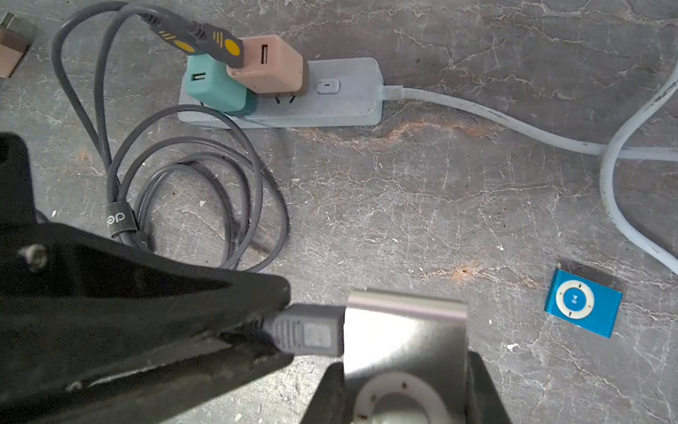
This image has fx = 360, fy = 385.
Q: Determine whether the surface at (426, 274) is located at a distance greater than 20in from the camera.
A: No
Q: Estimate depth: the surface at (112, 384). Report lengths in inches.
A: Approx. 3.3in
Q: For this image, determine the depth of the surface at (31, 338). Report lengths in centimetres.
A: Approx. 7.6cm
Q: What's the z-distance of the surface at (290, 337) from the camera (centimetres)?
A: Approx. 9.5cm
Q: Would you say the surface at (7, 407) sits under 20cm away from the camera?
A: Yes
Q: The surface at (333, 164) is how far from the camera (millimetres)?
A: Approx. 295mm
